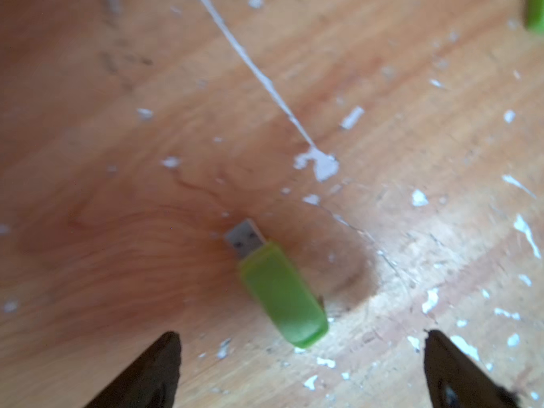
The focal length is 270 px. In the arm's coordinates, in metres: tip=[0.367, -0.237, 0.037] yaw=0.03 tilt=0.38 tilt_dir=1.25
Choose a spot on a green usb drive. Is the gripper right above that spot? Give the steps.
Green usb drive: pixel (279, 293)
Where the gripper would land: (301, 338)
Error right in the image: about -0.009 m
Error up in the image: about 0.016 m
Image right, in the arm's axes = (cos(yaw), sin(yaw)) = (cos(0.03), sin(0.03)) = (1.000, 0.030)
Image up, in the arm's axes = (-sin(yaw), cos(yaw)) = (-0.030, 1.000)
Move = error right * image right + error up * image up = -0.009 * (1.000, 0.030) + 0.016 * (-0.030, 1.000) = (-0.009, 0.016) m
New position = tip + move = (0.367, -0.237) + (-0.009, 0.016) = (0.358, -0.221) m
Length of the move = sqrt((-0.009)^2 + 0.016^2) = 0.018 m
Lined up (within 0.02 m)? 0.018 < 0.02, so yes
